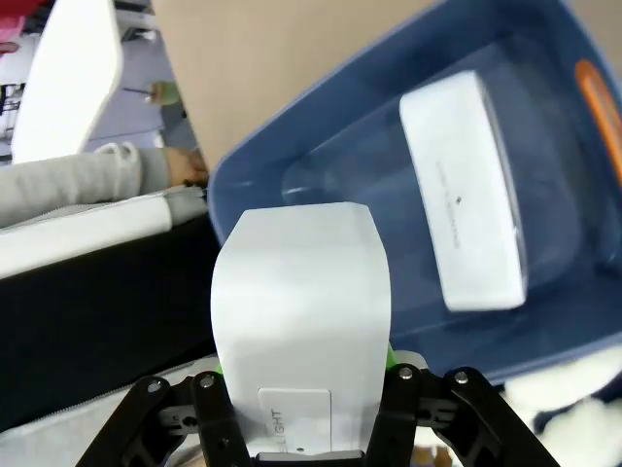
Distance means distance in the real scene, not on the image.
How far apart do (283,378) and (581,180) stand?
235 millimetres

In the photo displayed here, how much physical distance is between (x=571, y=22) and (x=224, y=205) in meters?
0.27

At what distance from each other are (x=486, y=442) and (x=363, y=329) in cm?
5.0

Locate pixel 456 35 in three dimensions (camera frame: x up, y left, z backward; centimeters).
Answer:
(12.8, -9.2, -18.3)

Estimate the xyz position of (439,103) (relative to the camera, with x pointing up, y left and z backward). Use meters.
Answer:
(0.073, -0.070, -0.173)

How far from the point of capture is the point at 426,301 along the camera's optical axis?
27.7cm

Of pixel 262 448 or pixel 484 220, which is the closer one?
pixel 262 448

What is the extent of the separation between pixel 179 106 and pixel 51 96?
0.43m

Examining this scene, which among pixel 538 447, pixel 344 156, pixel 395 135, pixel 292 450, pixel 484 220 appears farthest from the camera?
pixel 344 156

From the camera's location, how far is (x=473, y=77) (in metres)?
0.16

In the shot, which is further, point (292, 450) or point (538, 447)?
point (292, 450)

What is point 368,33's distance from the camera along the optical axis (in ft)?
0.86

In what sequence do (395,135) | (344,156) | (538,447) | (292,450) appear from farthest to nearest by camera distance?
(344,156) > (395,135) > (292,450) > (538,447)

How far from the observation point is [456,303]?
19.2cm

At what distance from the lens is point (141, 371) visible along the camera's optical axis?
35.1cm

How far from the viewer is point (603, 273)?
7.25 inches

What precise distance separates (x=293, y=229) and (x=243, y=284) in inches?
1.01

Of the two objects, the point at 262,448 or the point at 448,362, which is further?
the point at 448,362

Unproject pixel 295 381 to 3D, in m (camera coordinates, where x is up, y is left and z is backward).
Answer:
(-0.039, 0.004, -0.091)

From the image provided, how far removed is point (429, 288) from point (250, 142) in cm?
18.0

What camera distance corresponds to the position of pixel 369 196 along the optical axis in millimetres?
286

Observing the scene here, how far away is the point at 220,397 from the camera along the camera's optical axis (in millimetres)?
94

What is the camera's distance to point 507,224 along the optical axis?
0.541 ft
